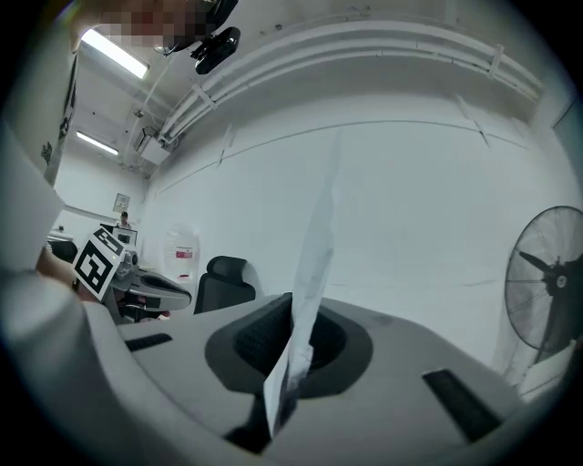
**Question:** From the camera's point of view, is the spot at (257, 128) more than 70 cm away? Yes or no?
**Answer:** yes

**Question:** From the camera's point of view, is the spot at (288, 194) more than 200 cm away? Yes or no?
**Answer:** no

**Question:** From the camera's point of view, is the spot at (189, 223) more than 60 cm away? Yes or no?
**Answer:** yes

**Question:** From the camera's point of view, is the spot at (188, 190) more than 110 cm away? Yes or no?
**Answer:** yes

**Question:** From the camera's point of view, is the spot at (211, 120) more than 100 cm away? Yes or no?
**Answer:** yes

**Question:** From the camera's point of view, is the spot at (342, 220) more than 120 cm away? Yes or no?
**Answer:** no

